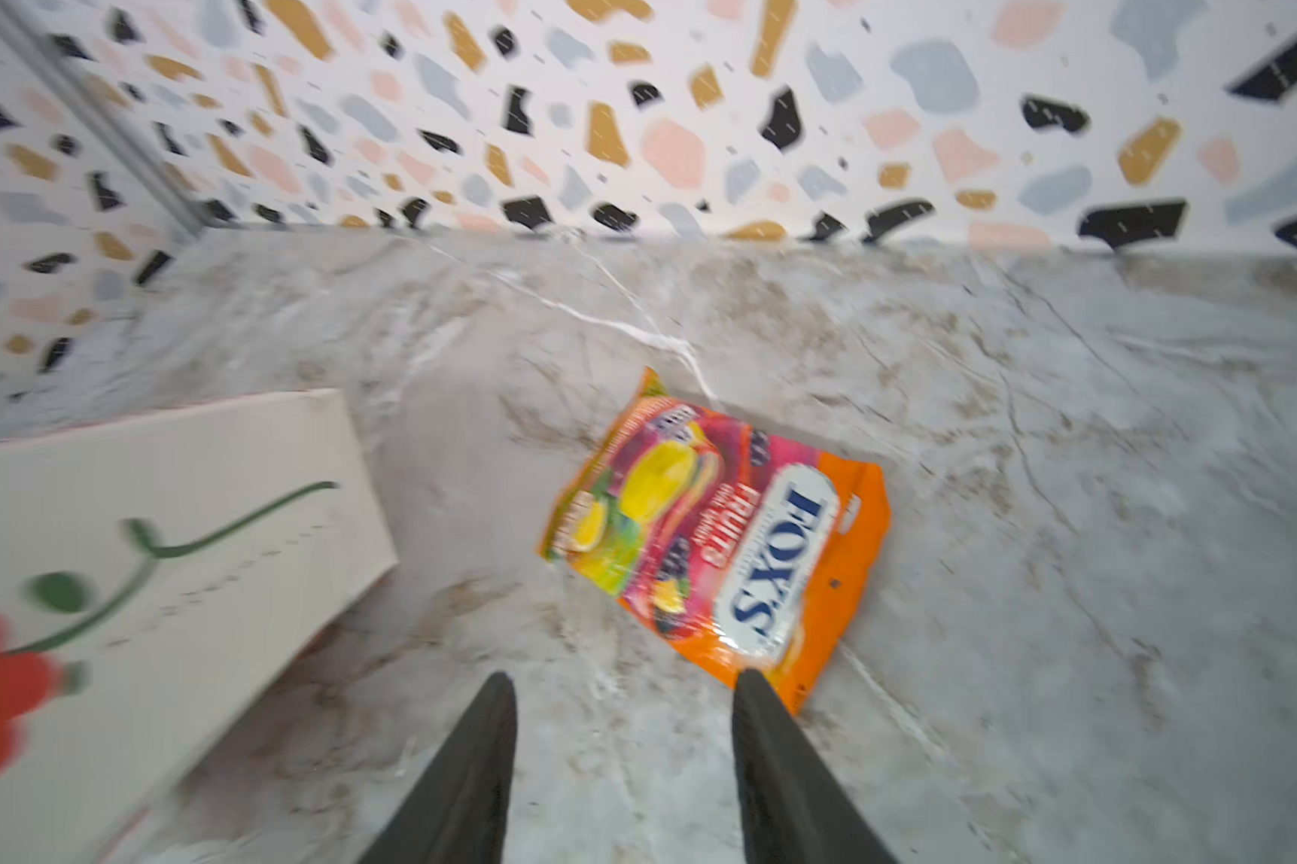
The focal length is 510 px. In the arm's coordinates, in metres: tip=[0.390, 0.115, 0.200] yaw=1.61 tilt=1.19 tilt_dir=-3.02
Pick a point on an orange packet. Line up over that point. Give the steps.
Orange packet: pixel (718, 523)
Going straight down, the gripper lands at: (698, 801)
Error right in the image ≈ 0.024 m
Error up in the image ≈ 0.106 m
Image right, in the arm's axes = (cos(yaw), sin(yaw)) = (cos(1.61), sin(1.61)) = (-0.039, 0.999)
Image up, in the arm's axes = (-sin(yaw), cos(yaw)) = (-0.999, -0.039)
Move = error right · image right + error up · image up = 0.024 · (-0.039, 0.999) + 0.106 · (-0.999, -0.039) = (-0.107, 0.020) m
New position = tip + move = (0.390, 0.115) + (-0.107, 0.020) = (0.283, 0.135) m
Length of the move = √((-0.107)² + 0.020²) = 0.109 m
Lined up to begin with (within 0.02 m)? 0.109 ≥ 0.02, so no
